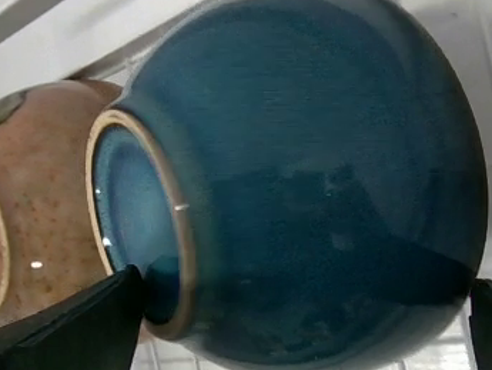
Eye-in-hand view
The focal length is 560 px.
Would swinging the camera right bring the tan bowl @ (7, 236) closer to the middle of the image? no
To move the tan bowl @ (7, 236) toward the frame edge it is already nearest, should the wrist yaw left or right? right
